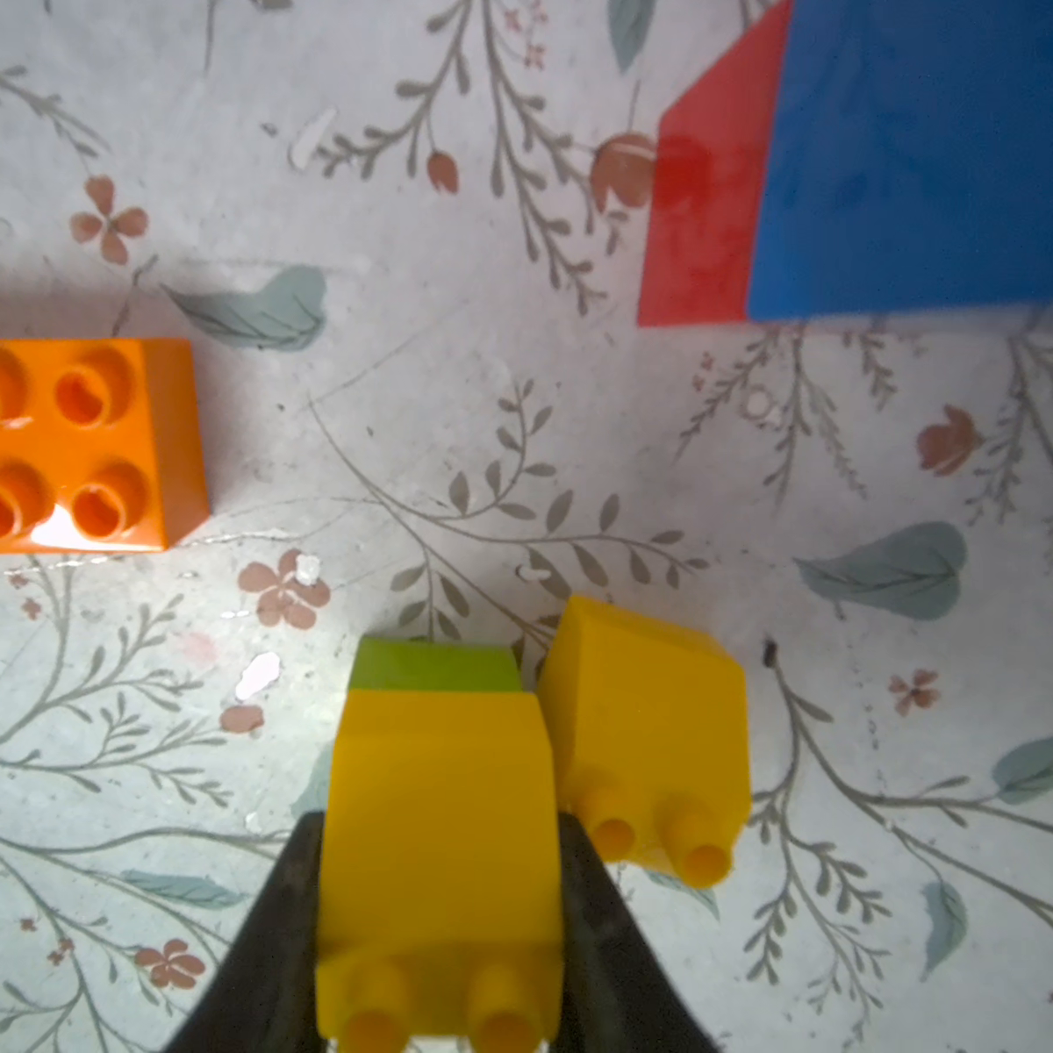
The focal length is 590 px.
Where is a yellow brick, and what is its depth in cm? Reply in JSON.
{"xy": [442, 871], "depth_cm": 7.7}
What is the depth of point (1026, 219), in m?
0.036
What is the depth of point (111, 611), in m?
0.119
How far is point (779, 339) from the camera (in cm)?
10.6
